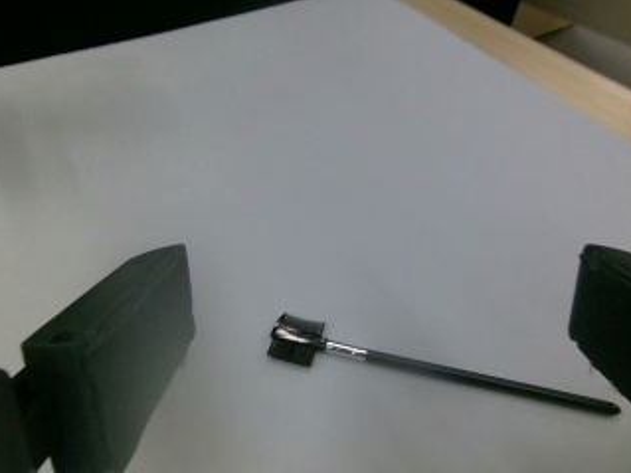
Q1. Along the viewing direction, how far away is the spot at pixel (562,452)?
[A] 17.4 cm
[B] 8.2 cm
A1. [A]

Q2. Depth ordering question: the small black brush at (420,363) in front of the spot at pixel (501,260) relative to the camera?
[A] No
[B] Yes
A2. [B]

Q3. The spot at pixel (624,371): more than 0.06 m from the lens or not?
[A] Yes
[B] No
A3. [A]

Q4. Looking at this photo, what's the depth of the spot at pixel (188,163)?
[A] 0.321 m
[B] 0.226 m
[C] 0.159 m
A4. [A]

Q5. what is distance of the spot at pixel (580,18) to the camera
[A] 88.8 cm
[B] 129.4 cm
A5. [B]

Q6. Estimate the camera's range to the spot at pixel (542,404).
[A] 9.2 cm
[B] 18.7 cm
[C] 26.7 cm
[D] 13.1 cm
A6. [B]

